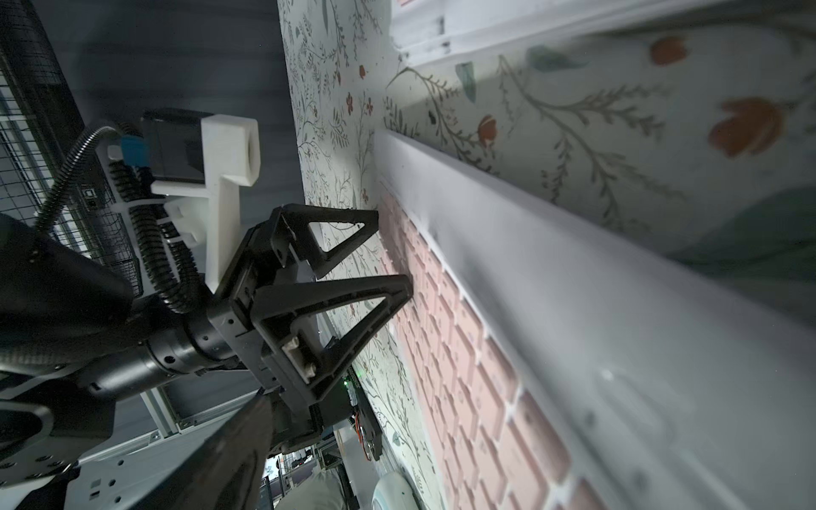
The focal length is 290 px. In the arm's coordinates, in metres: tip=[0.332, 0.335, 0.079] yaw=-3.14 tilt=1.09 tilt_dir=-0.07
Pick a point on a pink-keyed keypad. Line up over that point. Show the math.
Pink-keyed keypad: at (500, 450)
Spot straight below the gripper: (479, 373)
Error right in the picture ≈ 0.016 m
Error up in the picture ≈ -0.019 m
Picture right, in the arm's axes = (cos(yaw), sin(yaw)) = (cos(-3.14), sin(-3.14)) = (-1.000, -0.002)
Picture up, in the arm's axes = (-sin(yaw), cos(yaw)) = (0.002, -1.000)
Move = error right · picture right + error up · picture up = 0.016 · (-1.000, -0.002) + (-0.019) · (0.002, -1.000) = (-0.016, 0.019) m
Target = tip + move = (0.332, 0.335) + (-0.016, 0.019) = (0.316, 0.354) m
Length of the move = √((-0.016)² + 0.019²) = 0.025 m
Lined up already (within 0.02 m)? 0.025 ≥ 0.02, so no
